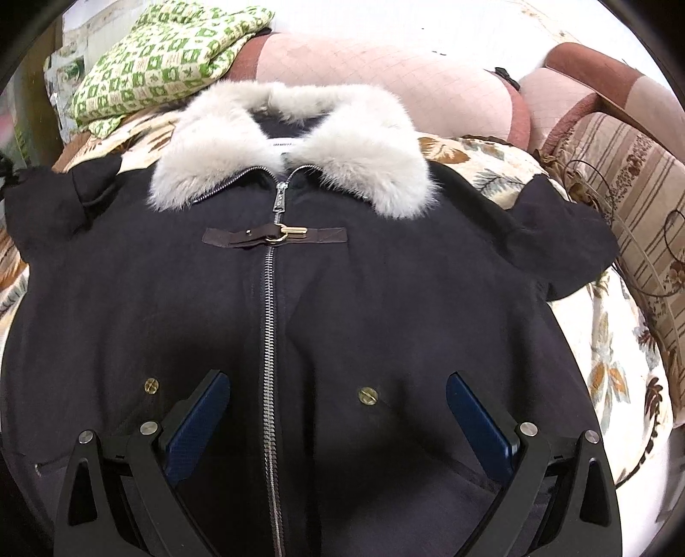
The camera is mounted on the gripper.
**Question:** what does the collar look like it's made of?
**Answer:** fluffy fur or faux fur

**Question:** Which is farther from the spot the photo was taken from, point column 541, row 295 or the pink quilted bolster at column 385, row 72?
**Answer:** From the camera's viewpoint, the farther of point column 541, row 295 and the pink quilted bolster at column 385, row 72 is the pink quilted bolster at column 385, row 72.

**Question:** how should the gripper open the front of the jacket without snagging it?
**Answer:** undo the clasp, then pull the zip gently

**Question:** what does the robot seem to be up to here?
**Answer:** handling or folding a laid-out jacket

